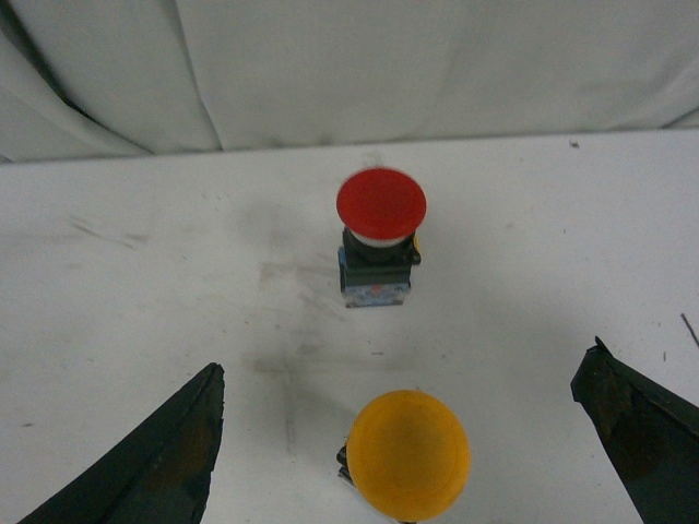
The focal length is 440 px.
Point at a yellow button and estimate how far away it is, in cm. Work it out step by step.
Position in the image: (409, 455)
Edges: (363, 409), (454, 501)
Size in pixels = √((454 − 363)² + (501 − 409)²) = 129 px
Actual size ≈ 3.7 cm
Distance from the camera = focal length × actual size ÷ size in pixels = 440 × 3.7 ÷ 129 = 12.6 cm
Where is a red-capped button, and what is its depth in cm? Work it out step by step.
Position in the image: (382, 204)
Edges: (336, 204), (425, 204)
Size in pixels = 425 − 336 = 89 px
Actual size ≈ 3.7 cm
Distance from the camera = focal length × actual size ÷ size in pixels = 440 × 3.7 ÷ 89 = 18.3 cm
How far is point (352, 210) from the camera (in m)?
0.18
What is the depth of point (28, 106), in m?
0.23
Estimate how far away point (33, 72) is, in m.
0.21
